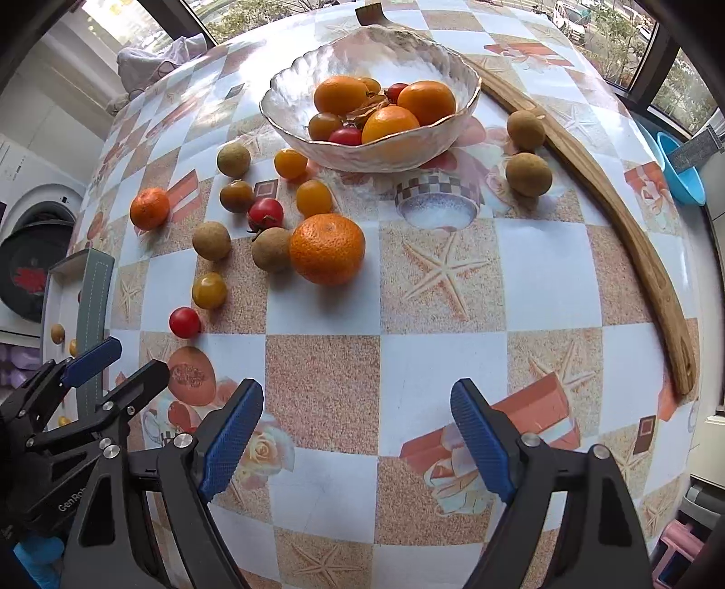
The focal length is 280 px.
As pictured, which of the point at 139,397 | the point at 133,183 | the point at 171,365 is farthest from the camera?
the point at 133,183

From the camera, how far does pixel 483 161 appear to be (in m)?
0.145

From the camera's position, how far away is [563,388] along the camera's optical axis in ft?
0.378

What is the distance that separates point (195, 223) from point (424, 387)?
0.656ft

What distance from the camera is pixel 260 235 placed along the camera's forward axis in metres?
0.144

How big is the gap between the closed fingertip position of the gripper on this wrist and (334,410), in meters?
0.025

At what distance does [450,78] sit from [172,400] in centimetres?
29.9

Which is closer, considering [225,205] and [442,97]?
[442,97]

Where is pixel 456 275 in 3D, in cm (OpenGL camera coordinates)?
(5.2, 1.8, -13.9)

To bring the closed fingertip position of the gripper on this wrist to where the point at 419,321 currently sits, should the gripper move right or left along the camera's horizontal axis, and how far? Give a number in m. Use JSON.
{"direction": "right", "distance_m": 0.031}

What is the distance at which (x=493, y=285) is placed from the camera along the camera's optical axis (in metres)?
0.133

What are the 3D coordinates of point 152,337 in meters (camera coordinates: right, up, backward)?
(-0.163, -0.022, -0.180)

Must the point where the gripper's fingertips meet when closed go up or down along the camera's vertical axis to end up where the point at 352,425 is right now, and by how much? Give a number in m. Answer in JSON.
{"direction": "down", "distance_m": 0.024}

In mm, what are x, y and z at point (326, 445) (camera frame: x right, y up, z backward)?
(-16, -74, -139)

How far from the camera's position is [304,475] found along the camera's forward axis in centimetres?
13.8

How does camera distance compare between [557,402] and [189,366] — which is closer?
[557,402]

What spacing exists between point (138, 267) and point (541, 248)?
1.030 feet

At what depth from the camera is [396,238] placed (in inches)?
5.86

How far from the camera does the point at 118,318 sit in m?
0.196

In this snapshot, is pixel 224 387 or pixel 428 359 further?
pixel 224 387

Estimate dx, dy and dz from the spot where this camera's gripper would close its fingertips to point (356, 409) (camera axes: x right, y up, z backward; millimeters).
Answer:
(-1, -16, -10)

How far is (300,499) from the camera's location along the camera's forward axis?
0.136 m

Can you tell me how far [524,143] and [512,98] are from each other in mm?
48

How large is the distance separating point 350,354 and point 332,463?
0.063 meters

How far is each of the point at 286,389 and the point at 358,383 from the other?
0.042 m

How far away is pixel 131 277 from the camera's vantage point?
0.653 ft

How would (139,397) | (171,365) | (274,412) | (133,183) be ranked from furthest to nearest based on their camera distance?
(133,183), (171,365), (274,412), (139,397)
